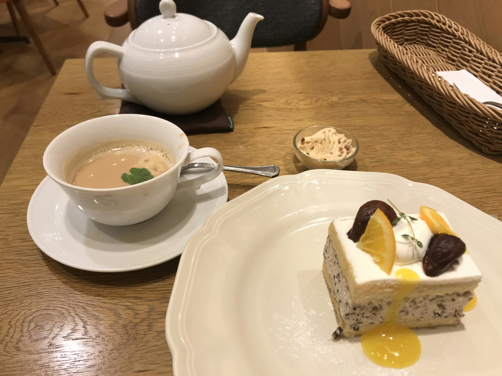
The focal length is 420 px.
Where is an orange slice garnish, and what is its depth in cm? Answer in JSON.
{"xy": [379, 241], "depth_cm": 25.1}
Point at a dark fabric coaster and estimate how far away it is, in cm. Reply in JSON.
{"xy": [191, 120], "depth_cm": 41.1}
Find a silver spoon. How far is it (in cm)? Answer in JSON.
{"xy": [239, 169], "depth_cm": 34.7}
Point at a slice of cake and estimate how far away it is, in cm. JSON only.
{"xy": [378, 269], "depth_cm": 25.0}
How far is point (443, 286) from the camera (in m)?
0.254
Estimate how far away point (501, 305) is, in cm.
26.8
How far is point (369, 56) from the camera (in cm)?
53.9
